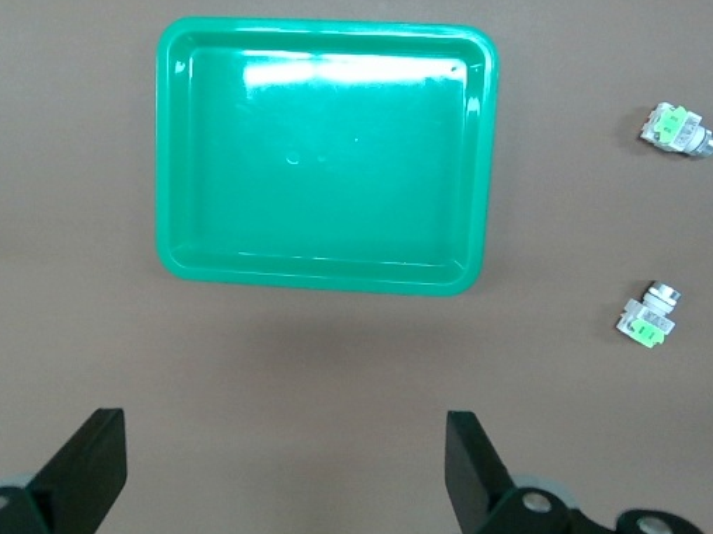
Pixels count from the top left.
<question>Along the approach direction, how far must the gripper still advance to reach the green tray seen at (326, 156) (m)?</question>
<answer>0.405 meters</answer>
<question>Looking down from my wrist, is the green tray seen at (326, 156) off to my left?</question>
<answer>nope</answer>
<question>wrist camera vertical offset from the gripper's centerline to the green tray seen at (326, 156)
Give it in m.</question>
<answer>up by 0.090 meters</answer>
